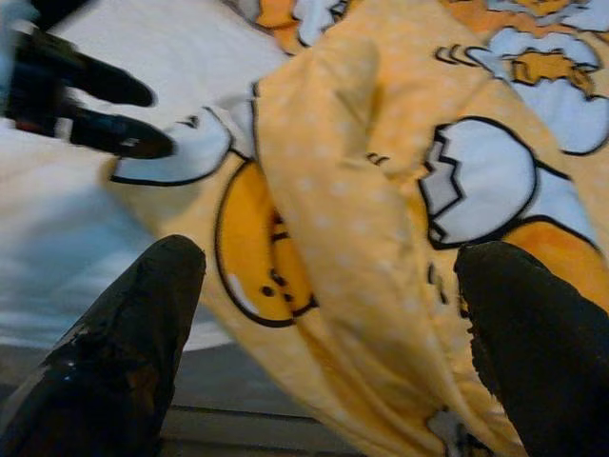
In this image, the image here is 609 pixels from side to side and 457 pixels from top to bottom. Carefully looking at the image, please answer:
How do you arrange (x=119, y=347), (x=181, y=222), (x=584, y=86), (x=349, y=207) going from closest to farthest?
(x=119, y=347) → (x=349, y=207) → (x=181, y=222) → (x=584, y=86)

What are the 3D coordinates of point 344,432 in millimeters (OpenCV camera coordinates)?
(37, 182, 338)

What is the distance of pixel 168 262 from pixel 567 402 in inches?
3.17

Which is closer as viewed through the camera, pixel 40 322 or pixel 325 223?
pixel 325 223

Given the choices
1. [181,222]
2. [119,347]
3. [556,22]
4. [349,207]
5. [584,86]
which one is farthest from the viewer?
[556,22]

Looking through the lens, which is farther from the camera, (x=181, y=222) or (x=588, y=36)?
(x=588, y=36)

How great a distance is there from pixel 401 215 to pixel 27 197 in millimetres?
331

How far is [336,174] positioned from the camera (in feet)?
0.901

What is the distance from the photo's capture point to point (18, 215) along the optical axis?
344 mm

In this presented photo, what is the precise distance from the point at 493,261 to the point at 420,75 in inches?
13.09

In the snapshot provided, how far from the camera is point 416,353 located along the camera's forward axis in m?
0.266

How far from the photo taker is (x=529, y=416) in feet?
0.239

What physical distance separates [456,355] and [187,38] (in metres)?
0.502

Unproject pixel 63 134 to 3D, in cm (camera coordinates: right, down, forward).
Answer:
(-15.5, -5.9, 24.8)

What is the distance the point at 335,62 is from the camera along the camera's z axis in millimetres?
327

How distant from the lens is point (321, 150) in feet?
0.923

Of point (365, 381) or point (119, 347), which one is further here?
point (365, 381)

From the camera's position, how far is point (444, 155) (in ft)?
1.090

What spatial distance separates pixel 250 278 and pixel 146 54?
362 mm

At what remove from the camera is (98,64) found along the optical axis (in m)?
0.276

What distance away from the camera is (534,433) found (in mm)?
72

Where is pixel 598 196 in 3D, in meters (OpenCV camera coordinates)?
(0.271, -0.027, 0.351)

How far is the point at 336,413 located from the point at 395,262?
15.0cm
